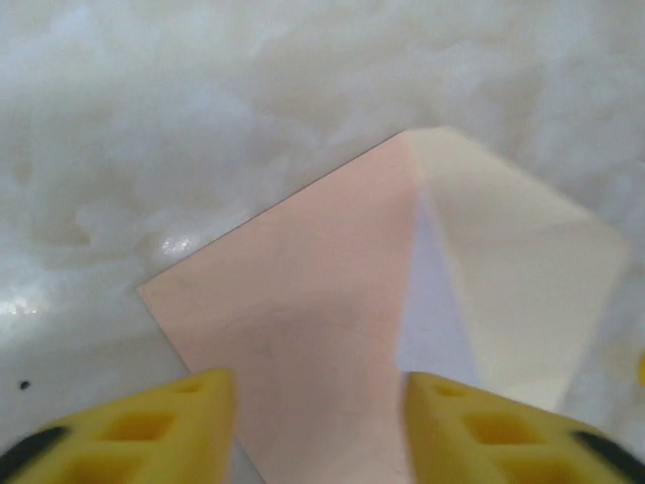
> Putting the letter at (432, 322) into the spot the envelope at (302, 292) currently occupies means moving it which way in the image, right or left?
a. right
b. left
b. left
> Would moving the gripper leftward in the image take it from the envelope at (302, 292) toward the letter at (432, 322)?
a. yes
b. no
b. no
